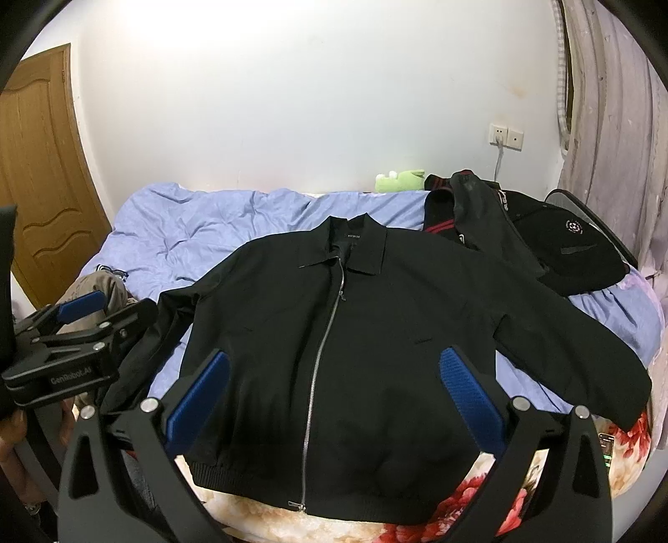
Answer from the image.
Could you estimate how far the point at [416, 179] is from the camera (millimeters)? 890 mm.
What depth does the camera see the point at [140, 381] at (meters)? 0.376 m.
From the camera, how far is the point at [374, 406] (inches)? 13.6 in.
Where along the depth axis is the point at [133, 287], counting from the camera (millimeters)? 591 mm.
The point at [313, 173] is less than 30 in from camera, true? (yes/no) No.
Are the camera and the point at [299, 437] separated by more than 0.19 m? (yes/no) Yes.
